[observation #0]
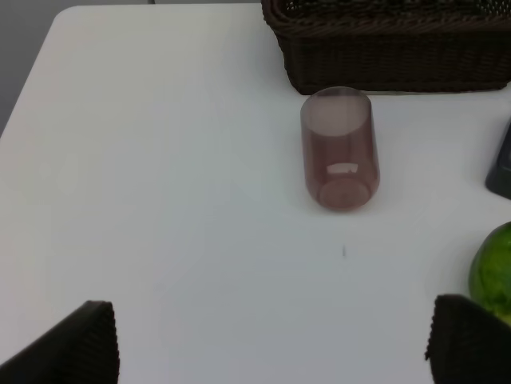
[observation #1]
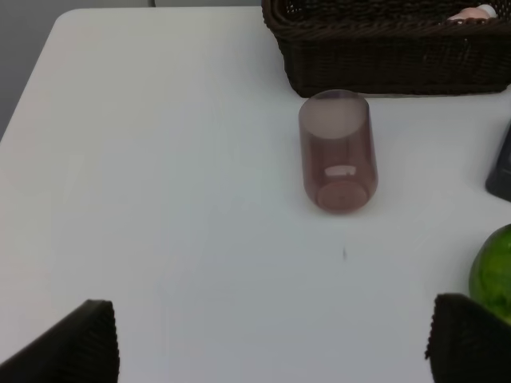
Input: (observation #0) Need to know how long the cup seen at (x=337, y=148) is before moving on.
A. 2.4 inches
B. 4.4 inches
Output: B
